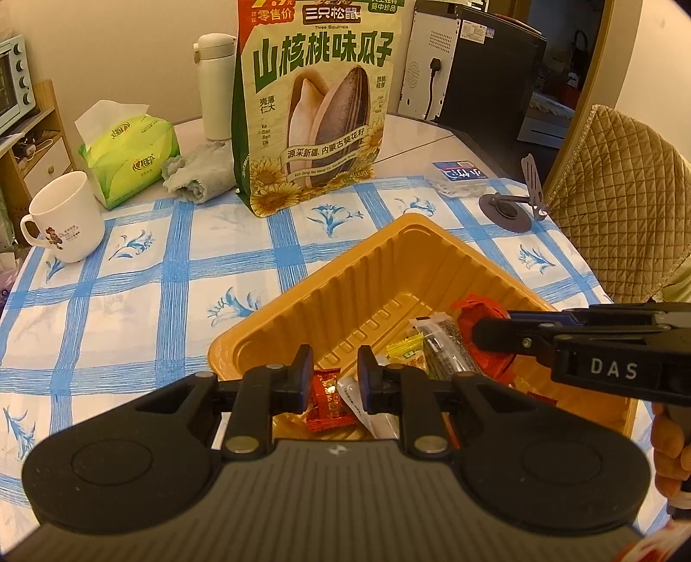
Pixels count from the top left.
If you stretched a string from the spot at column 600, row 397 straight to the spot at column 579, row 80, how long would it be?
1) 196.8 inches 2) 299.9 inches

1) 196.8 inches

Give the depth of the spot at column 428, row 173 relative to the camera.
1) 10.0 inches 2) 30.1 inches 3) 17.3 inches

3) 17.3 inches

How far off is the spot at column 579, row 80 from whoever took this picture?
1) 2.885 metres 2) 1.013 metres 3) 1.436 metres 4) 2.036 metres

1) 2.885 metres

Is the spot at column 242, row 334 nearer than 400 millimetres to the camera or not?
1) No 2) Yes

2) Yes

